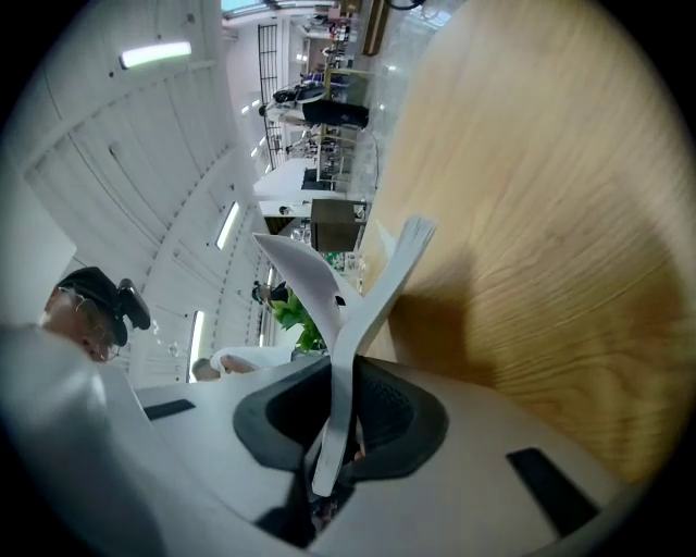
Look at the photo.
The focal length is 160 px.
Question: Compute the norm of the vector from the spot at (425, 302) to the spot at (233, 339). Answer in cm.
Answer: 473.0 centimeters

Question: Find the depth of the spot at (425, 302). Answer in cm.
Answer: 12.8 centimeters

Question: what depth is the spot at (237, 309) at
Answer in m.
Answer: 3.811 meters

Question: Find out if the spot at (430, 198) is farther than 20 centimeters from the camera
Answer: Nope

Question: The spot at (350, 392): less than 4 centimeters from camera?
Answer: Nope

